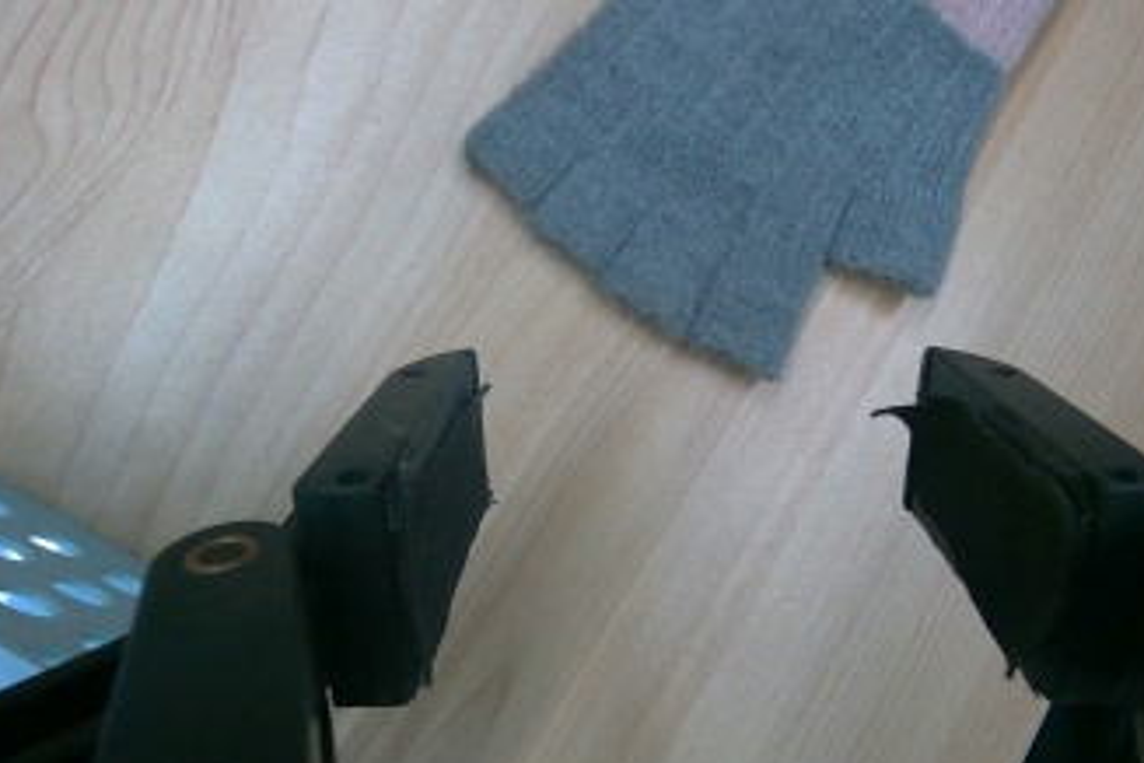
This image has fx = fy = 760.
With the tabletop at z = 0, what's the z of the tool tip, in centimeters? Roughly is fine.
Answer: 8 centimeters.
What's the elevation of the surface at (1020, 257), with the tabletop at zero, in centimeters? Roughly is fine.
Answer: 0 centimeters.
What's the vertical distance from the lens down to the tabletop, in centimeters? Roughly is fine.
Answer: 18 centimeters.
